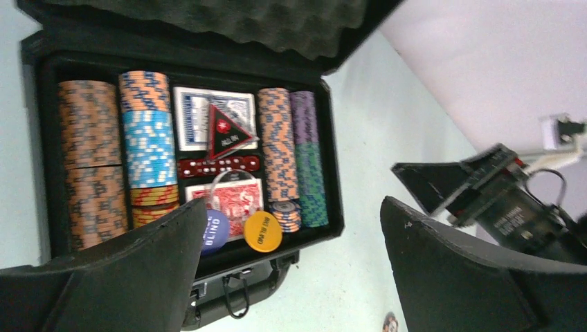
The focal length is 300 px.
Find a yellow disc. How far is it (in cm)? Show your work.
Location: (262, 232)
Endpoints: (248, 218), (277, 247)
Size in the image = sqrt((277 - 248)^2 + (247 - 218)^2) = 41 px
True size ≈ 4.6 cm
Depth = focal length * true size / size in the image = 300 * 4.6 / 41 = 33.7 cm
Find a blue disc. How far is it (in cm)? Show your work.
Location: (217, 233)
Endpoints: (213, 252), (219, 212)
Size in the image = sqrt((219 - 213)^2 + (252 - 212)^2) = 40 px
True size ≈ 4.2 cm
Depth = focal length * true size / size in the image = 300 * 4.2 / 40 = 31.5 cm
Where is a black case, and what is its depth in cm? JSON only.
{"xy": [92, 44], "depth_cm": 23.0}
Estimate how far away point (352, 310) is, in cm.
48.5
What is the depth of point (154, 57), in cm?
26.0
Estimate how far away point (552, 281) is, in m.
0.050
